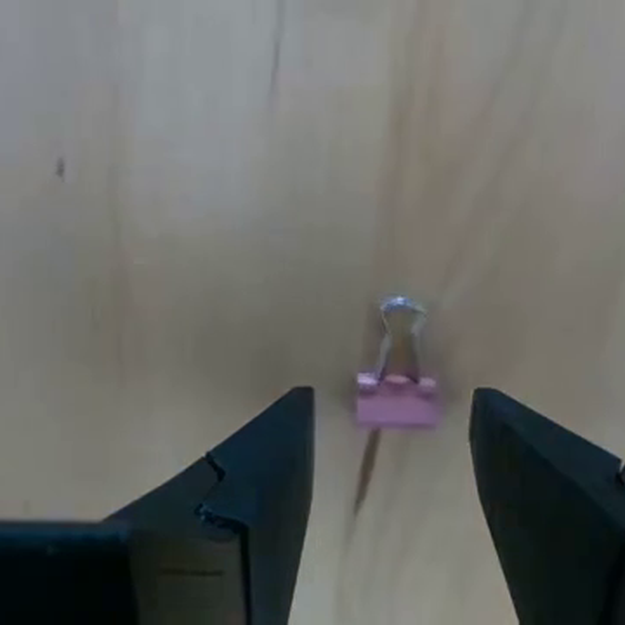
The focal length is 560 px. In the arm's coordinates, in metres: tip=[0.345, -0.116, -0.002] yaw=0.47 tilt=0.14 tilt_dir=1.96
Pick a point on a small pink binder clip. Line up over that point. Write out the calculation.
Small pink binder clip: at (396, 400)
Spot straight below the gripper: (379, 408)
Error right in the picture ≈ 0.003 m
Error up in the picture ≈ 0.002 m
Picture right, in the arm's axes = (cos(yaw), sin(yaw)) = (cos(0.47), sin(0.47)) = (0.892, 0.453)
Picture up, in the arm's axes = (-sin(yaw), cos(yaw)) = (-0.453, 0.892)
Move = error right × picture right + error up × picture up = 0.003 × (0.892, 0.453) + 0.002 × (-0.453, 0.892) = (0.002, 0.003) m
Goal = tip + move = (0.345, -0.116) + (0.002, 0.003) = (0.347, -0.113) m
Length of the move = √(0.002² + 0.003²) = 0.004 m
Lined up to begin with (within 0.02 m)? 0.004 < 0.02, so yes
